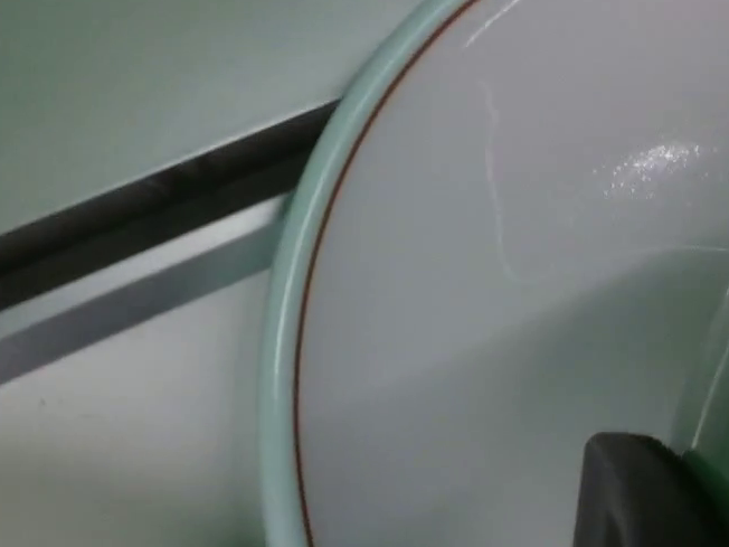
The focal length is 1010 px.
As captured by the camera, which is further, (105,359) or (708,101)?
(708,101)

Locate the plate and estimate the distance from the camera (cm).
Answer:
[491, 211], 16.5 cm

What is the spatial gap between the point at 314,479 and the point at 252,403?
0.59 inches

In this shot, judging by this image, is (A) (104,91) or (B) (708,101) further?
(B) (708,101)

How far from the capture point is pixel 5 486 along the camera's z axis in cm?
14.4

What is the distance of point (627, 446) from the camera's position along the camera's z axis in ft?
0.371

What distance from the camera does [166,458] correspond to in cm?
14.9

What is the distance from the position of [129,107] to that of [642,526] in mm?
101

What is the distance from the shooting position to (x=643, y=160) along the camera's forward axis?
0.175 meters

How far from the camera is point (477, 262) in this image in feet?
0.536

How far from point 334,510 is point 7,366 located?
0.174ft

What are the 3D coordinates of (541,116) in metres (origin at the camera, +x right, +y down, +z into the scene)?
(0.029, -0.026, 0.169)

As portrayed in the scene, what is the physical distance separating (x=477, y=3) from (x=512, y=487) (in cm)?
7.7

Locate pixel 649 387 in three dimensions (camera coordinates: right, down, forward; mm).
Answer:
(46, 19, 170)

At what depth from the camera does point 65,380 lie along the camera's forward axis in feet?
0.489

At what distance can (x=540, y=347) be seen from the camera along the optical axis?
0.165 m

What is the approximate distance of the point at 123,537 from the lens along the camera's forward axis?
0.146 meters
